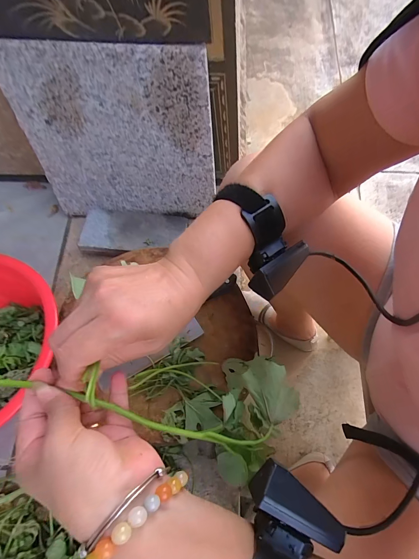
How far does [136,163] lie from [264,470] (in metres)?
0.567

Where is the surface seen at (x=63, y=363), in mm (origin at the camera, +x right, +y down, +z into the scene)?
(-92, 61, 193)

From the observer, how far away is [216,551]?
0.136 metres

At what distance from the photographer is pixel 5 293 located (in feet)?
1.884

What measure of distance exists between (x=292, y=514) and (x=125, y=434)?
137 mm

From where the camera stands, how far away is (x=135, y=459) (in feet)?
0.564

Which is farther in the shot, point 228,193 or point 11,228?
point 11,228

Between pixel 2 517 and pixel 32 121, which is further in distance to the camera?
pixel 32 121

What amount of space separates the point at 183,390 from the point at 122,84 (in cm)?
47.8

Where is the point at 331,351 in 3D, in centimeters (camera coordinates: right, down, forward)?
(31.3, 19.1, 64.0)

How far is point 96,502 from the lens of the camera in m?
0.144

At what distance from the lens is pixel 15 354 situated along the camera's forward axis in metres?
0.467

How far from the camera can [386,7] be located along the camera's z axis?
66.91 inches

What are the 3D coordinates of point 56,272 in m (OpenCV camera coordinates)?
(-0.293, 0.008, 0.634)

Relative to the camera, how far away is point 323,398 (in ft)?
1.921

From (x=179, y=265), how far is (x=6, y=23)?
496mm

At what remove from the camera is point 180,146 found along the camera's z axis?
22.72 inches

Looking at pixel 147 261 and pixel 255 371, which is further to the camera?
pixel 147 261

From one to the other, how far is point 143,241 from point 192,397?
334mm

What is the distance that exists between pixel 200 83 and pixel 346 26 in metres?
1.449

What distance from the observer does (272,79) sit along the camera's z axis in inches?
49.81

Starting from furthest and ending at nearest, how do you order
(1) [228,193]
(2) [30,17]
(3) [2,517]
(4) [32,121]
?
(4) [32,121] → (2) [30,17] → (3) [2,517] → (1) [228,193]

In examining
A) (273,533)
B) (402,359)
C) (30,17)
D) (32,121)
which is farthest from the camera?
(32,121)
